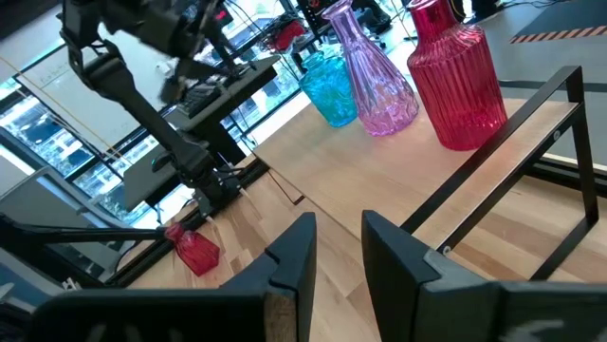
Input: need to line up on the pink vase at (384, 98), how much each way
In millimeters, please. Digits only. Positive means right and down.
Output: +71, -12
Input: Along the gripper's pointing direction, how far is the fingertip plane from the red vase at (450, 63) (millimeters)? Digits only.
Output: 144
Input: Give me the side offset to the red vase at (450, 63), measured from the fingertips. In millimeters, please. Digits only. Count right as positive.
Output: +92
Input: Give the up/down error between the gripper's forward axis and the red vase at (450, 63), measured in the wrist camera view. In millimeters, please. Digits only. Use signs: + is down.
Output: -51
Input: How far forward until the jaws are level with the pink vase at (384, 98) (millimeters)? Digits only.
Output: 248
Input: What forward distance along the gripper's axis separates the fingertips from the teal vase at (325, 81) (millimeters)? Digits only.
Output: 321
